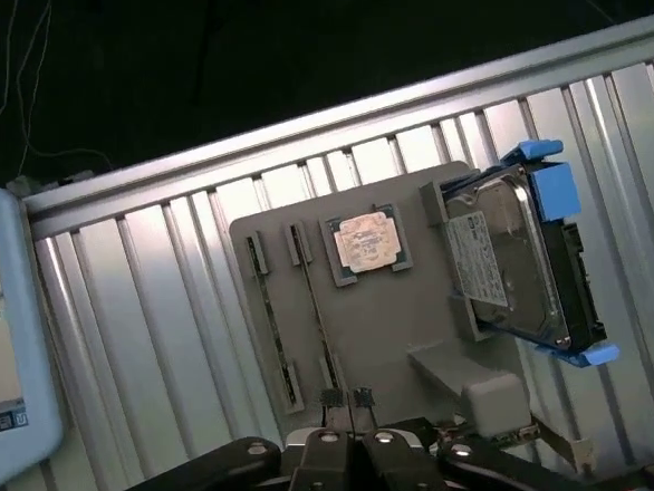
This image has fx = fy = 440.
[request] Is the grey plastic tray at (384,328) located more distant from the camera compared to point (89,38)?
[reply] no
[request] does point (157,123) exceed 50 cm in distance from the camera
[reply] yes
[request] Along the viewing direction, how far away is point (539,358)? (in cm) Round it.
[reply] 38 cm
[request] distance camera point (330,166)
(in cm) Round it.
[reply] 37 cm
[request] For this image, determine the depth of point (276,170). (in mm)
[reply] 373 mm
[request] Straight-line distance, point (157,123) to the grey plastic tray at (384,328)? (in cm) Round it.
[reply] 104 cm
